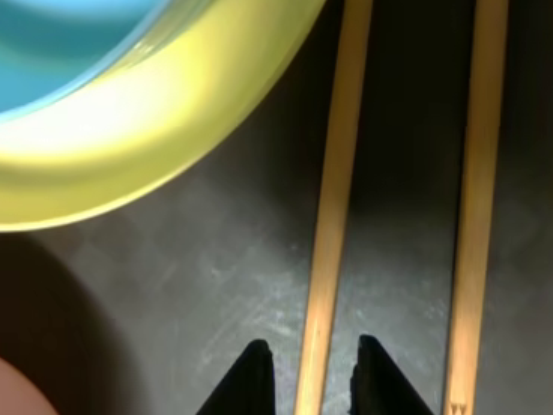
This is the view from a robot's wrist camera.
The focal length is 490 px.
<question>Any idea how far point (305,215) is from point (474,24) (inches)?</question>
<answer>2.5 inches</answer>
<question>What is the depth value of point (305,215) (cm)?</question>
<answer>13.0 centimetres</answer>
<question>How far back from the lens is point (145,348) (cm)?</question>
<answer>14.7 centimetres</answer>
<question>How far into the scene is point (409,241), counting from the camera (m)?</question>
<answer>0.126 metres</answer>
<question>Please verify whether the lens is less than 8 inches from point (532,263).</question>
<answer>yes</answer>
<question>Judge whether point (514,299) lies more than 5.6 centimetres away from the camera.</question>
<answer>yes</answer>
